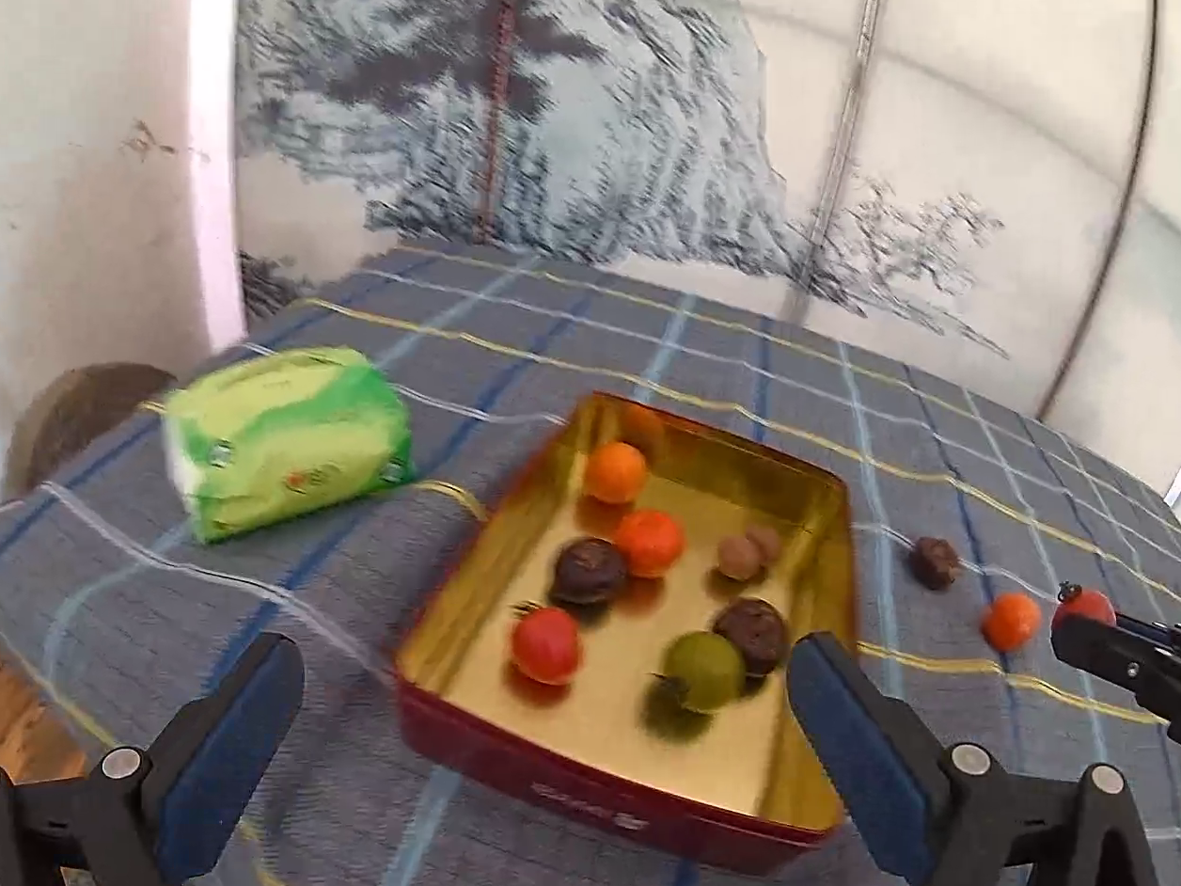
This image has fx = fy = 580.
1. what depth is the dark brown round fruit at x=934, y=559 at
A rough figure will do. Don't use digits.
Thirty-three centimetres
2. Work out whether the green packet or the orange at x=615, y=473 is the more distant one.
The orange
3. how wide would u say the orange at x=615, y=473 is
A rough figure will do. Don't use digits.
Four centimetres
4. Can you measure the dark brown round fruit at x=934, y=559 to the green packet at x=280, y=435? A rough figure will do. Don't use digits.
Forty-one centimetres
